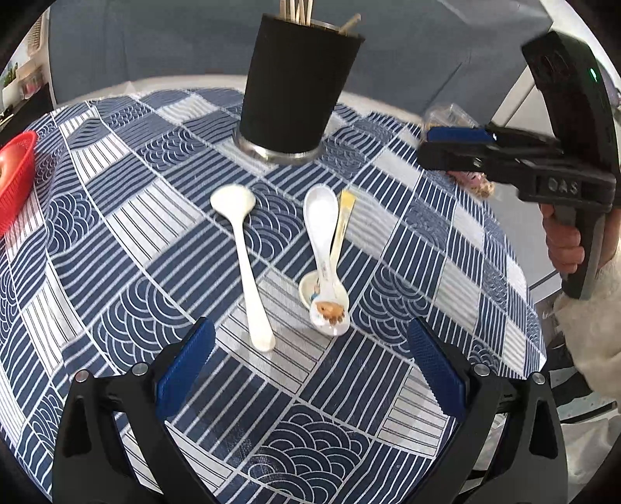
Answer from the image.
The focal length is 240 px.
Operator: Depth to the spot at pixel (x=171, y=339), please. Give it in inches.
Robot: 5.6
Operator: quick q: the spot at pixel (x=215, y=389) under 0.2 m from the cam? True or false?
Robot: true
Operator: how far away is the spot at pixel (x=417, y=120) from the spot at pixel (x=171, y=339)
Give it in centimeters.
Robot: 66.5
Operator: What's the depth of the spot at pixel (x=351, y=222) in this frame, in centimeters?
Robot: 24.6
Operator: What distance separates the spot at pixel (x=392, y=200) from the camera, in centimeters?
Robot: 28.9
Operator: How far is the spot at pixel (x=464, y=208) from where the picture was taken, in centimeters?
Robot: 35.1
